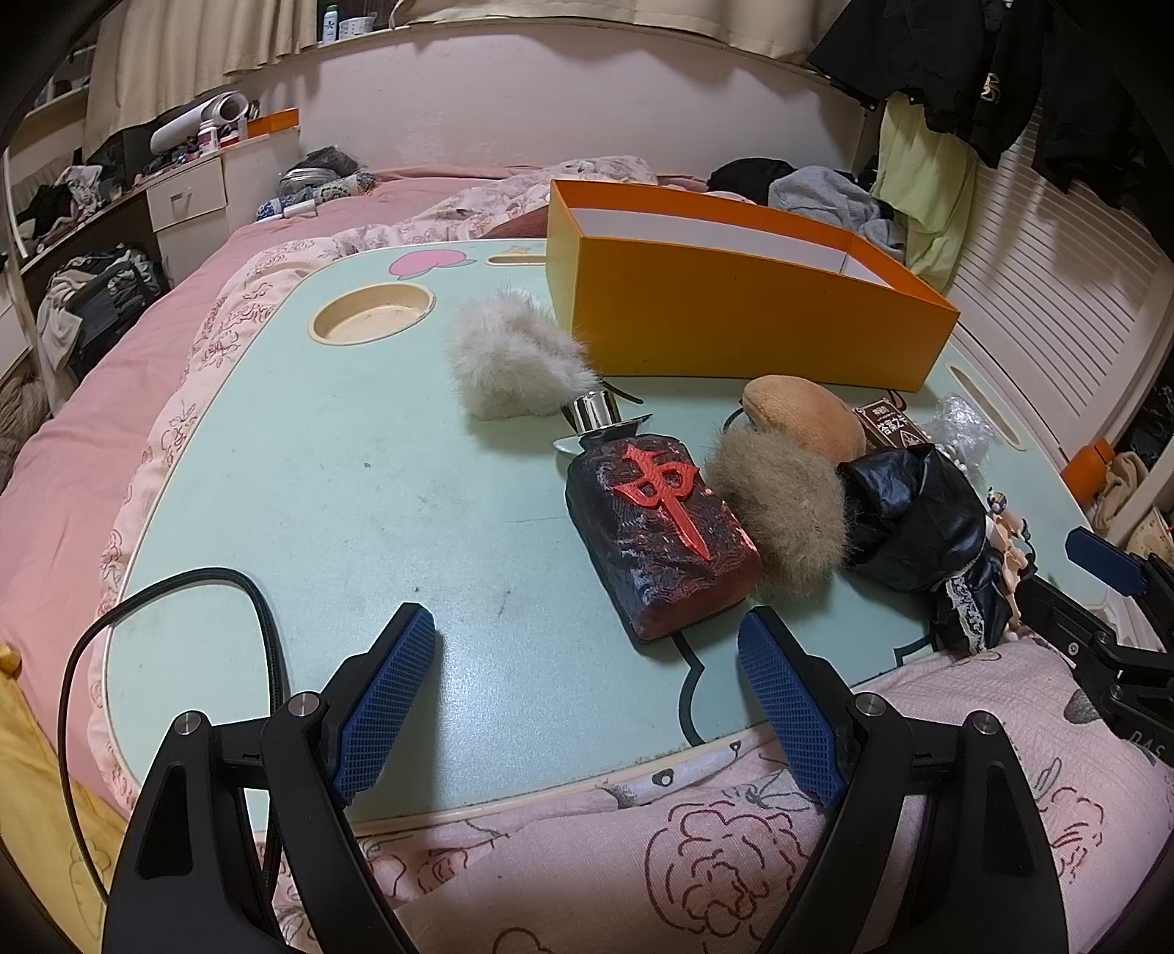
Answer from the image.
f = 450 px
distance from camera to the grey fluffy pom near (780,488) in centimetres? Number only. 13
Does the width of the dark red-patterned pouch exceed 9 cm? nope
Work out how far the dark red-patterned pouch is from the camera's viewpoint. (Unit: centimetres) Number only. 11
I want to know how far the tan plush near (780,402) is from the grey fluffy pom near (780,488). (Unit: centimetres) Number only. 5
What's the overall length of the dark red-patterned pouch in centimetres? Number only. 6
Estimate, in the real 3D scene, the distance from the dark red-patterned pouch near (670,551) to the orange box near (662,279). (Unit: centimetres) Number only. 11
